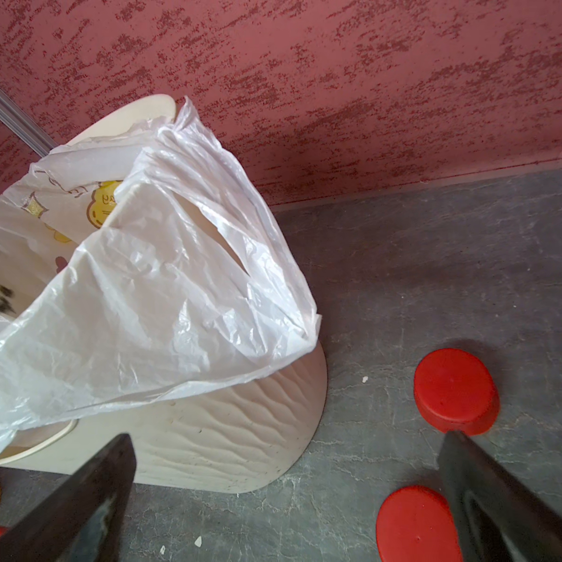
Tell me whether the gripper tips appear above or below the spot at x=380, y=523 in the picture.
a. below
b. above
b.
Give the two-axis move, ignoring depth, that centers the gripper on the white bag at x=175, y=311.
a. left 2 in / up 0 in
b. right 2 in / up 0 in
a.
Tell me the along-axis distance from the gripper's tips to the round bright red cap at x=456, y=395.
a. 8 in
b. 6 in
b.
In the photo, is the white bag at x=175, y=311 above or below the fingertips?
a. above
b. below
a.
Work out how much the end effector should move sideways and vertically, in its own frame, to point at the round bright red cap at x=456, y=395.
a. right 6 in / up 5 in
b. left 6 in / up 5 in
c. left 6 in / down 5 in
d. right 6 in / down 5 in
d.
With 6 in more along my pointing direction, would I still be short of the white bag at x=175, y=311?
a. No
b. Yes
a.
